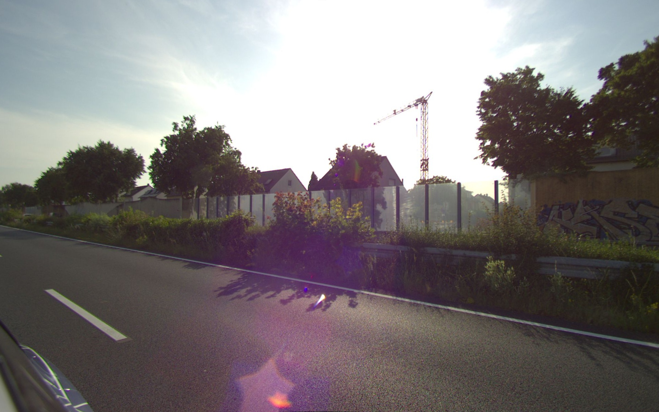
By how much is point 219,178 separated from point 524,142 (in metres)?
33.5

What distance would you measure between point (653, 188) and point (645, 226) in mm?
1485

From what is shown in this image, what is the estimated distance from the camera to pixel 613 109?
50.7 feet

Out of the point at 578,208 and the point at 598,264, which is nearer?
the point at 598,264

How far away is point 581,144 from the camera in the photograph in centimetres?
1812

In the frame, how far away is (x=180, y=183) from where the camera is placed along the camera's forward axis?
155ft

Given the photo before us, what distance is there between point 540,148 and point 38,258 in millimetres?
22292

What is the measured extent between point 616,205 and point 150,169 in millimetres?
47600

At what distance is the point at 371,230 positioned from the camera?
873cm

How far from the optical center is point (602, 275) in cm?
512

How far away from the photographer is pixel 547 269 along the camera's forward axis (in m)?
5.54

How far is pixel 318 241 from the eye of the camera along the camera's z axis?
28.0 feet

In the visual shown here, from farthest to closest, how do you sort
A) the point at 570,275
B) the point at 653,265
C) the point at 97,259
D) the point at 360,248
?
the point at 97,259
the point at 360,248
the point at 570,275
the point at 653,265

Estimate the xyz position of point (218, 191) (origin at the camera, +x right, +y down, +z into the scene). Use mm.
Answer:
(-11864, -1508, 38425)

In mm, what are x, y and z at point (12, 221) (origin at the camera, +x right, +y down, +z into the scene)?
(-39665, 2107, 43482)

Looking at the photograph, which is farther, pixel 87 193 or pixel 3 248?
pixel 87 193

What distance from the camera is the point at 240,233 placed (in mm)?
11135

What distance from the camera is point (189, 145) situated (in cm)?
4585

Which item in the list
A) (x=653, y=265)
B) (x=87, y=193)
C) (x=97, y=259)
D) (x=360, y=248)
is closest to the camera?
(x=653, y=265)

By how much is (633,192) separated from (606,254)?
12.2 meters

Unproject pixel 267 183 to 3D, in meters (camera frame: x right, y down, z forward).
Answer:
(-10.86, -3.93, 65.05)

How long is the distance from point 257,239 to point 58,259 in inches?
265
